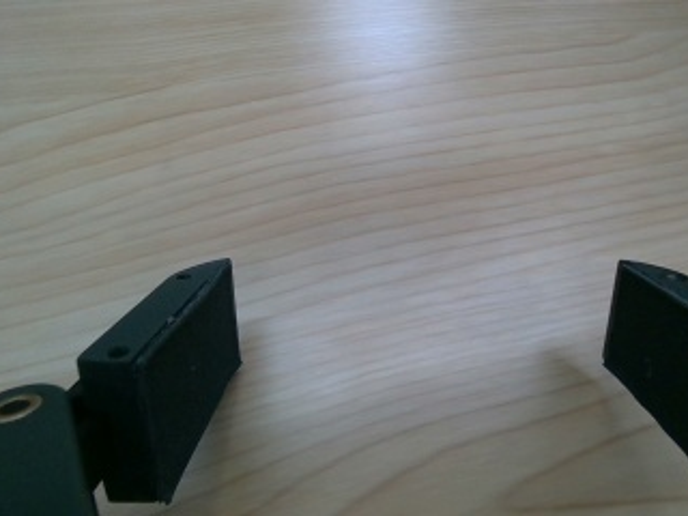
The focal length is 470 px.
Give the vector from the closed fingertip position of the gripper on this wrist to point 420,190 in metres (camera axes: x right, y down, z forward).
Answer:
(0.003, -0.026, 0.016)

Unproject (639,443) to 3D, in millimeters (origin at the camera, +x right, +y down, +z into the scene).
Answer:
(63, 40, 94)

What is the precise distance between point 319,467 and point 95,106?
0.124 meters

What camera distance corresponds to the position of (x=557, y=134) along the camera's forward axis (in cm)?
13.8

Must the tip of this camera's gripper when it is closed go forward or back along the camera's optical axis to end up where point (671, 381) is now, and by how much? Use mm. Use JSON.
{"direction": "back", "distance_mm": 42}

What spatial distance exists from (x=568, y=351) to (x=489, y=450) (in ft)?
0.099

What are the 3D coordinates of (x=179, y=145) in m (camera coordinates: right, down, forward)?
(-0.047, -0.033, 0.139)

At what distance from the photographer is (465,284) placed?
0.373 feet

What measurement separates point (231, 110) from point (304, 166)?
1.26 inches

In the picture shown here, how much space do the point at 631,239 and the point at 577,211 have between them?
0.016 metres

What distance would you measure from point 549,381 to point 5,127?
0.164 metres

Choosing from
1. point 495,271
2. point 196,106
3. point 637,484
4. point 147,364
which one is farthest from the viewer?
point 196,106

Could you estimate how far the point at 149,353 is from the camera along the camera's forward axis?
63 millimetres

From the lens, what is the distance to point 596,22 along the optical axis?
0.164 meters

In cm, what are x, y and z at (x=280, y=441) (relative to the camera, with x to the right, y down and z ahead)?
(-1.3, 3.8, 9.8)

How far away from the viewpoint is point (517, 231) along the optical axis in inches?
4.76

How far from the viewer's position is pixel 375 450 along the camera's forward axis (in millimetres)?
96

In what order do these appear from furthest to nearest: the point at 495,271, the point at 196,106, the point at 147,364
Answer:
the point at 196,106, the point at 495,271, the point at 147,364

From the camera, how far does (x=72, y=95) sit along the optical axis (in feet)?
0.491

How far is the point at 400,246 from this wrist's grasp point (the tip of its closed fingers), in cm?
1.4

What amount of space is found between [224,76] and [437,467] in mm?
130

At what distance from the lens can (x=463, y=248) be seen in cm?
11.9

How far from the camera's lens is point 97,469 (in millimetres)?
64

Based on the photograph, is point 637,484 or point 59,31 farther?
point 59,31

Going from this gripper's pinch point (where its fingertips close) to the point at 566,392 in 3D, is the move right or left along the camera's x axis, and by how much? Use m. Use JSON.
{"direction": "right", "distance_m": 0.031}

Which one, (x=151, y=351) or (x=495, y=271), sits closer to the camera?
(x=151, y=351)

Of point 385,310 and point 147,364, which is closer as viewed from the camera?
point 147,364
